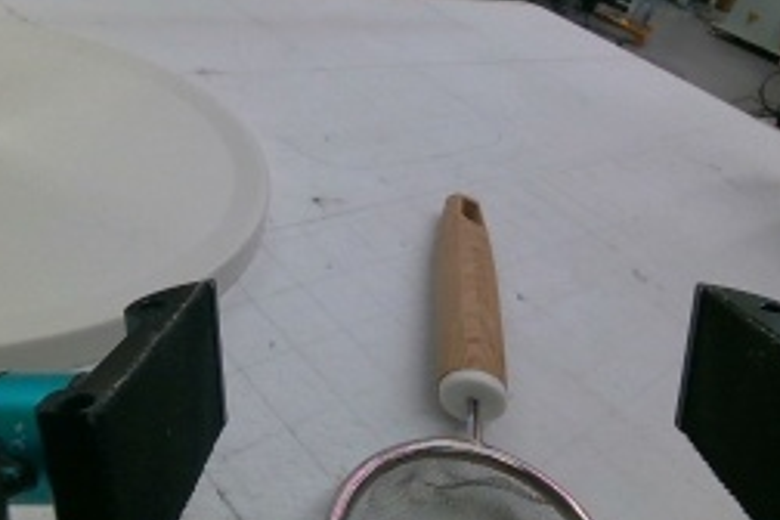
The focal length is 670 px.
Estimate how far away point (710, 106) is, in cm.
60.3
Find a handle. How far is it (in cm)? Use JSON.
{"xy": [472, 342], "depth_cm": 20.0}
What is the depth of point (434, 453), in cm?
17.5
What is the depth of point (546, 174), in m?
0.365
